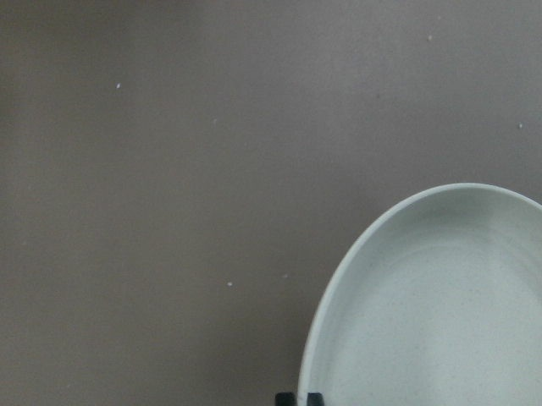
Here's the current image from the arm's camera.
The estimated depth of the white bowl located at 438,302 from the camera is 209 mm.
